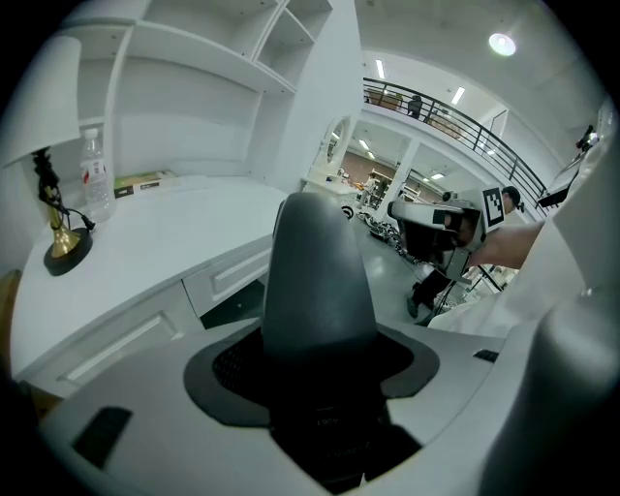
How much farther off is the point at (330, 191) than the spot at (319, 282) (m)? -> 1.3
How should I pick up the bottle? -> Grip it gently around its middle and keep it upright so the thin plastic isn't crushed.
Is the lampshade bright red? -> No, it's white
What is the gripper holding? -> Nothing
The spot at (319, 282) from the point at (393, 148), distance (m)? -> 5.7
